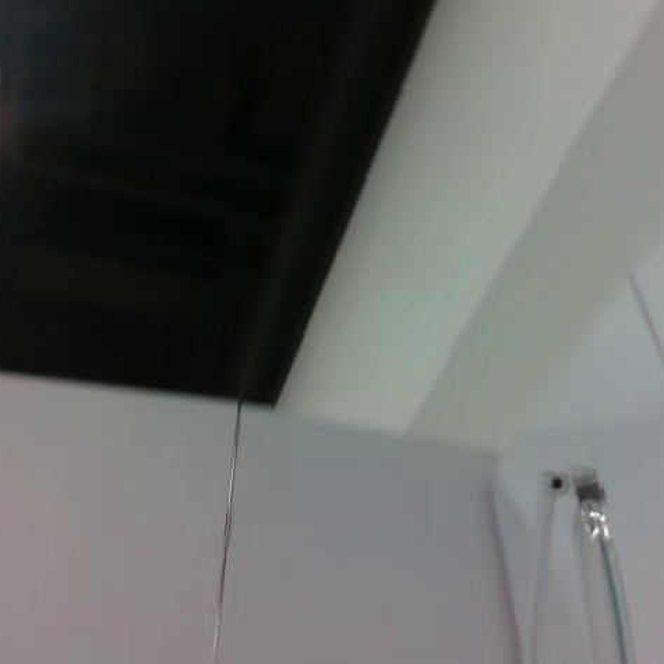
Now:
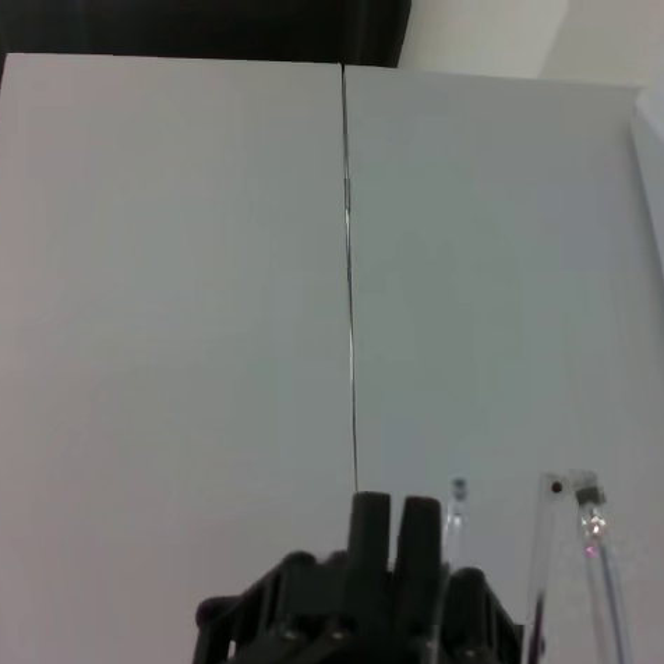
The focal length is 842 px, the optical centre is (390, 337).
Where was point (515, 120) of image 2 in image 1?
[393, 473]
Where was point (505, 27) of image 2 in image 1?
[393, 359]
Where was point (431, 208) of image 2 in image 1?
[309, 551]
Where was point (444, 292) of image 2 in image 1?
[312, 640]
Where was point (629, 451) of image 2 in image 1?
out of view
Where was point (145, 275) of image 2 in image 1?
[11, 602]
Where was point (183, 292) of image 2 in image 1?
[47, 623]
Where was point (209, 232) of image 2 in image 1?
[86, 561]
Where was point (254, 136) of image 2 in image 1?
[149, 467]
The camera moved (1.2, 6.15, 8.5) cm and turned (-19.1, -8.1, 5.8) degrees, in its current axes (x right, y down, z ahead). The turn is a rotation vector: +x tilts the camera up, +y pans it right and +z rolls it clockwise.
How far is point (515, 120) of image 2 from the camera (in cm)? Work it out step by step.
Match in image 1: (393, 473)
Lens distortion: small
With the camera's turn undone = (393, 473) rotated by (19.1, 8.1, -5.8) degrees = (513, 182)
Disparity in y = 182 - 120 = 62 px
Pixels from centre = 182 - 337 = -155 px
Depth = (focal length * move down - pixels from centre * move ahead) / disparity = (842 * 6.15 - (-155) * 8.5) / 62 = (5178.3 - (-1317.5)) / 62 = 6495.8 / 62 = 104.8 cm
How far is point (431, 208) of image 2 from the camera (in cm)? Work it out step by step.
Match in image 1: (309, 551)
Lens distortion: small
With the camera's turn undone = (309, 551) rotated by (19.1, 8.1, -5.8) degrees = (437, 266)
Disparity in y = 266 - 208 = 58 px
Pixels from centre = 266 - 337 = -71 px
Depth = (focal length * move down - pixels from centre * move ahead) / disparity = (842 * 6.15 - (-71) * 8.5) / 58 = (5178.3 - (-603.5)) / 58 = 5781.8 / 58 = 99.7 cm
